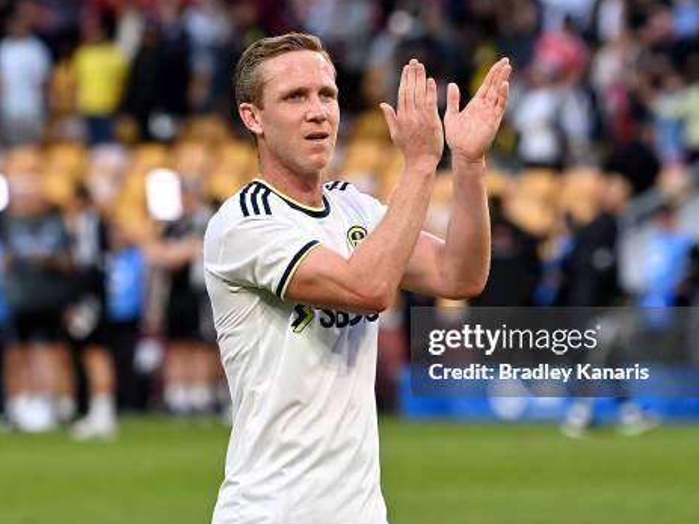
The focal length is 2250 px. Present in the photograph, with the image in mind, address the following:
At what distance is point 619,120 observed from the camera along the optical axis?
26.5m

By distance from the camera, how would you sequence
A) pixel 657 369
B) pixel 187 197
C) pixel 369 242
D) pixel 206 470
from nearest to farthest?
pixel 369 242 < pixel 657 369 < pixel 206 470 < pixel 187 197

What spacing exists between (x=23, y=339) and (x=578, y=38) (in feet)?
27.2

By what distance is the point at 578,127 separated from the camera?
26441mm

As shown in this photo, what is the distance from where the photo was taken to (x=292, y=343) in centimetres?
659

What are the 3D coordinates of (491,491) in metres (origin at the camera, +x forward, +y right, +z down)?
(16.85, 1.06, 1.71)

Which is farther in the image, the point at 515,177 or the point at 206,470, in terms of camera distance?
the point at 515,177

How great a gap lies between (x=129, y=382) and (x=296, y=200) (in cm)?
1911

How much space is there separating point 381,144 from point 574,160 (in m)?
2.35

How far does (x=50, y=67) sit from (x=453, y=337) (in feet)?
67.0

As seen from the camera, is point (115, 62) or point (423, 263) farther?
point (115, 62)

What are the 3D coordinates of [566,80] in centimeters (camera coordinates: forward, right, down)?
(2614, 252, -210)

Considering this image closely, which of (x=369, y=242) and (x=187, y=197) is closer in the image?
(x=369, y=242)

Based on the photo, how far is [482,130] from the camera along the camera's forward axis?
6.67 meters

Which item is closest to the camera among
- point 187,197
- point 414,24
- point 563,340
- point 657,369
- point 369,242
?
point 369,242

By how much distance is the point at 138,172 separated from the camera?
2688 cm

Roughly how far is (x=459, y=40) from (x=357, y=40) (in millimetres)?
1705

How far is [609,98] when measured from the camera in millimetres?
26880

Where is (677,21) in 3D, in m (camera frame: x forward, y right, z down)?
(27.46, 3.99, -2.92)

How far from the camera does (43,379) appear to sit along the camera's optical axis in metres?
23.2

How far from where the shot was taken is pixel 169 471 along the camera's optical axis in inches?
703

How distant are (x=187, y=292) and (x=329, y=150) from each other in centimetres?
1761

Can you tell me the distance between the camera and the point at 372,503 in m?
6.57
